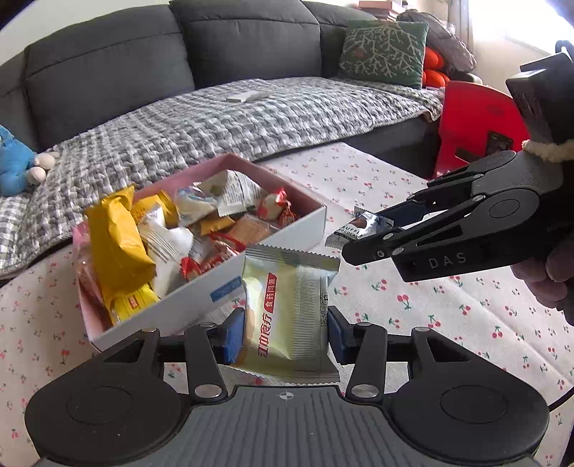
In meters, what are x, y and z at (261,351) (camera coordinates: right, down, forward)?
(-0.013, 0.053, 0.130)

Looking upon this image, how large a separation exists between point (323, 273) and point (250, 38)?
99.1 cm

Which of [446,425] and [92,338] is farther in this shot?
[92,338]

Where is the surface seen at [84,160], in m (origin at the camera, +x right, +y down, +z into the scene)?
(-0.393, -0.170, 0.385)

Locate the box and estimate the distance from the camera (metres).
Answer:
(201, 298), 0.212 metres

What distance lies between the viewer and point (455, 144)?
53.7cm

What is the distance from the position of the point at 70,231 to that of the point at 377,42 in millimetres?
1215

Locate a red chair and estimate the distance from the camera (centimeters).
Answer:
[477, 121], 45.8 centimeters

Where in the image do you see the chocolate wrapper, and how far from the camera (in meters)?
[354,228], 0.199 meters

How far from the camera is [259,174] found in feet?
1.089

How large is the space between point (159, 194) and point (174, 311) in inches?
7.47

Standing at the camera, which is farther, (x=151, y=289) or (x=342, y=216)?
(x=342, y=216)

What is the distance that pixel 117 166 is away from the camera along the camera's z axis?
1.143ft

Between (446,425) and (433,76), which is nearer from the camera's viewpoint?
(446,425)

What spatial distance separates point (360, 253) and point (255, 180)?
0.208 meters

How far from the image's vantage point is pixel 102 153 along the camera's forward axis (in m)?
0.391

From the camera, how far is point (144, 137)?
0.424 meters

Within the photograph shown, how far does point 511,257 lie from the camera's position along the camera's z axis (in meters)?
0.085

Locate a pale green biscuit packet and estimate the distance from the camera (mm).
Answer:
[287,305], 142 mm

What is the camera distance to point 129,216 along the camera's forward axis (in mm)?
221

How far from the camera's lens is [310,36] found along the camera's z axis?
874mm

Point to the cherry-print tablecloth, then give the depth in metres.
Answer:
(448, 323), 0.212 metres
